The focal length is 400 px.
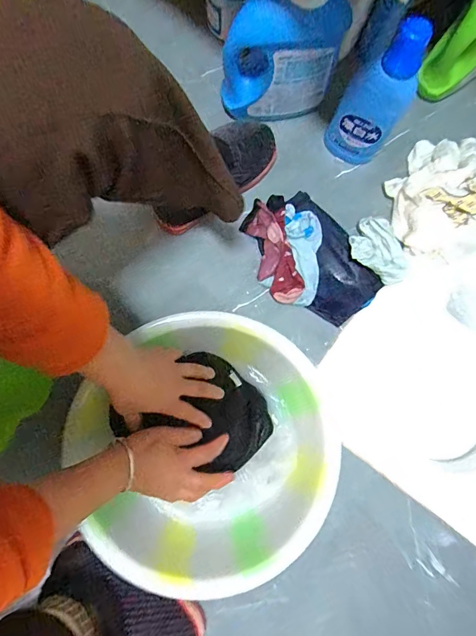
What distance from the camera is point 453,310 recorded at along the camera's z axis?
2.772 ft

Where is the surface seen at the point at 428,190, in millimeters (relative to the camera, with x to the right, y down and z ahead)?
(305, -203, 649)

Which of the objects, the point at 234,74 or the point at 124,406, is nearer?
the point at 124,406

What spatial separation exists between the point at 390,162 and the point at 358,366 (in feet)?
1.194

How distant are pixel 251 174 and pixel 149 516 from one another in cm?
54.5

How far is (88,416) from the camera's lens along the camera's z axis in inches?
21.45

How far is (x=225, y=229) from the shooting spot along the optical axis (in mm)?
687

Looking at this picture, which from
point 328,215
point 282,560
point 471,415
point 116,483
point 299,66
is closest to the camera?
point 116,483

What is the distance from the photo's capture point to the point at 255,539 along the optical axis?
0.550 m

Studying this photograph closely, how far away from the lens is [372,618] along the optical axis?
0.631 metres

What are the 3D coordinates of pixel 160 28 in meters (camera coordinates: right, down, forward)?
(-0.137, -0.509, 0.712)

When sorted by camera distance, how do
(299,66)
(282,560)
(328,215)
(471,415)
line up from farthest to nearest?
(471,415)
(328,215)
(299,66)
(282,560)

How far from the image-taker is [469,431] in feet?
2.446

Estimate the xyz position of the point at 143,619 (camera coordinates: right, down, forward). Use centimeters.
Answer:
(-12.4, 39.5, 53.2)

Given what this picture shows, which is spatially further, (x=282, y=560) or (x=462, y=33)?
(x=462, y=33)

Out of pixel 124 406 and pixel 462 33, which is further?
pixel 462 33

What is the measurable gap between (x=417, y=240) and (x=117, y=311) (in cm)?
50.6

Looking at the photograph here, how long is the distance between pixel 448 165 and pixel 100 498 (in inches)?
27.51

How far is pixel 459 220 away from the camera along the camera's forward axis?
2.134ft

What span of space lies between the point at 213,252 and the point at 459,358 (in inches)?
21.13

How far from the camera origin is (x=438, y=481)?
2.191 ft

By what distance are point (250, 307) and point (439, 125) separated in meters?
0.479

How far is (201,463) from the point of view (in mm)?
495
